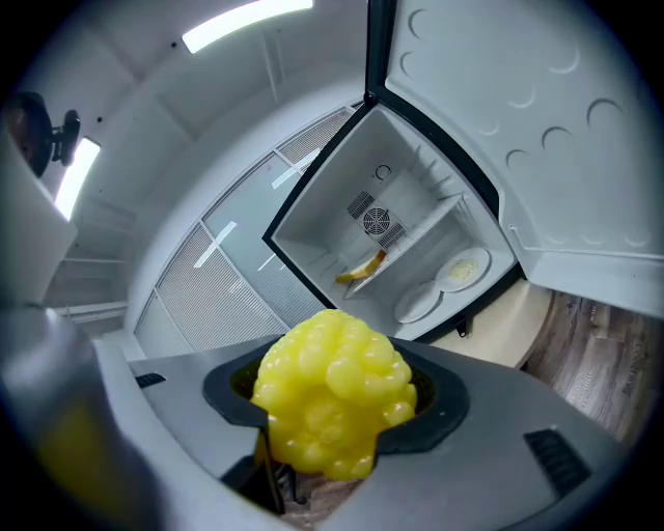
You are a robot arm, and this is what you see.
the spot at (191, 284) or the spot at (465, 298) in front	spot at (465, 298)
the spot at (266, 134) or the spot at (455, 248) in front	spot at (455, 248)
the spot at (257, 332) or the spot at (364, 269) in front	spot at (364, 269)
